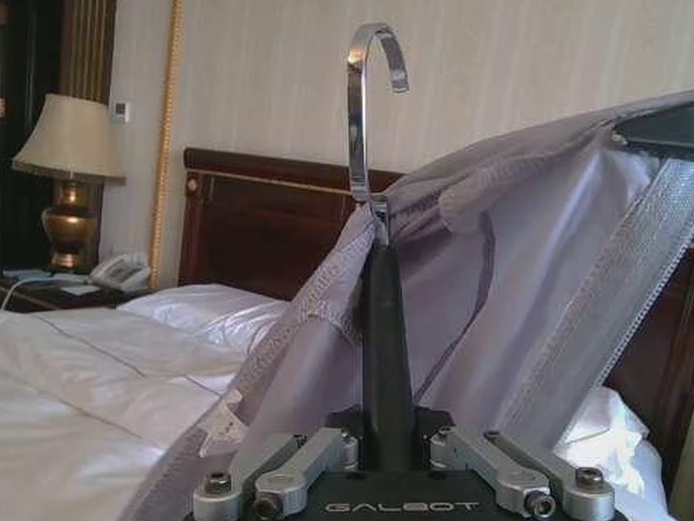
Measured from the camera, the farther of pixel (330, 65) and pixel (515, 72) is pixel (330, 65).
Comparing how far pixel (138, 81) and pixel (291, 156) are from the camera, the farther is pixel (138, 81).
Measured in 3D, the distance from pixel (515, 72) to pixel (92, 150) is 1.68 metres.
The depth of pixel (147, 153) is 2.53 metres.
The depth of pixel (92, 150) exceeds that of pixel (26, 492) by 1.52 metres.
